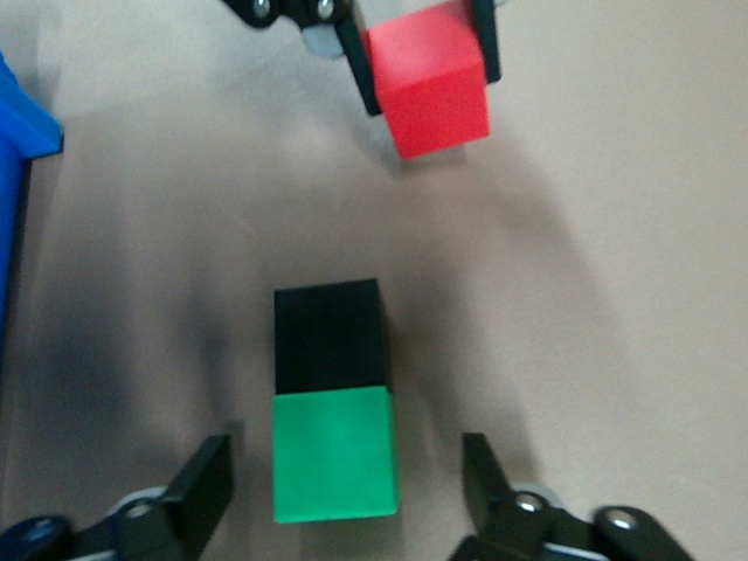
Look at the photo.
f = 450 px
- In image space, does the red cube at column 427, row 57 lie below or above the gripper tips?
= above
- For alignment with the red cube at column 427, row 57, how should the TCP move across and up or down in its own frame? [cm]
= right: 2.9 / up: 13.9
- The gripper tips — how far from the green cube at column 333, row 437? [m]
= 0.034
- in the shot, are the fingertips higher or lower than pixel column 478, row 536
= higher
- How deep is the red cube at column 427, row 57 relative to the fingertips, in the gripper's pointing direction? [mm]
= 11
